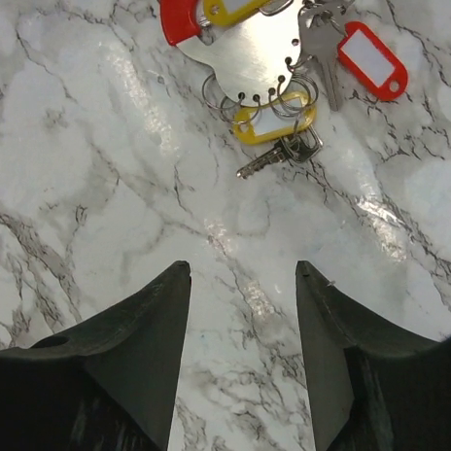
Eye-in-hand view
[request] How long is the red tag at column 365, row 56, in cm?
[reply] Looks like 4.3 cm.
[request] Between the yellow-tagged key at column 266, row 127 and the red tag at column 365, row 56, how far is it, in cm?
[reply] Straight line: 6.7 cm.
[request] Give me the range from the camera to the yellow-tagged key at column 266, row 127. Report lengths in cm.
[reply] 22.3 cm from the camera.
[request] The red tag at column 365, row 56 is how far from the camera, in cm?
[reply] It's about 20.9 cm away.
